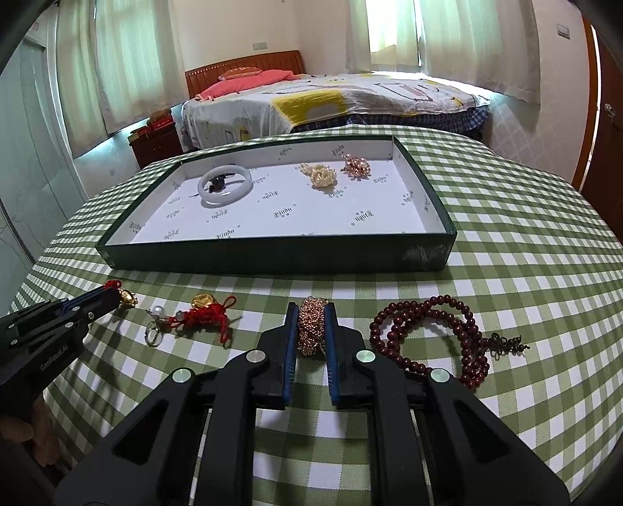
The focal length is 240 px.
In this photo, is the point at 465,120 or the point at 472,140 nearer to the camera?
the point at 472,140

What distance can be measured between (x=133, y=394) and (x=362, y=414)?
14.5 cm

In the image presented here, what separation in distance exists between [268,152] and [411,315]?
0.283 meters

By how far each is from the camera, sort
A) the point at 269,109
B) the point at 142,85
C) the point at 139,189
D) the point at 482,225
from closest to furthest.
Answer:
1. the point at 482,225
2. the point at 139,189
3. the point at 269,109
4. the point at 142,85

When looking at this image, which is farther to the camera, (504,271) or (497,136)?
(497,136)

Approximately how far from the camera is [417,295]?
14.5cm

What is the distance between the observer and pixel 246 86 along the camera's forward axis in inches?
65.60

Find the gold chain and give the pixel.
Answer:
(311, 326)

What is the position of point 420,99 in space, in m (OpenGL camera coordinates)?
(0.457, 0.634, -0.781)

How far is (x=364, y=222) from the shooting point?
205 mm

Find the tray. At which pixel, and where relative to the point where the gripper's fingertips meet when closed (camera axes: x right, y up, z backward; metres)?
(272, 255), offset (-0.027, 0.034, -0.029)

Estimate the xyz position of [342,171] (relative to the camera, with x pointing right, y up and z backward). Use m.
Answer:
(0.038, 0.097, -0.282)

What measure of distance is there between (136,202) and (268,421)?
11.48 inches

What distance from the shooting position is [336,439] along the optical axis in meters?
0.089

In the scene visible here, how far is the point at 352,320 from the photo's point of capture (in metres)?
0.140

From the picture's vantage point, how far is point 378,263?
0.156 metres

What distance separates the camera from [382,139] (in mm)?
286

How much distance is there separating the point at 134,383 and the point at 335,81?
4.528 ft

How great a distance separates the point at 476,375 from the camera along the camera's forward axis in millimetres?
92
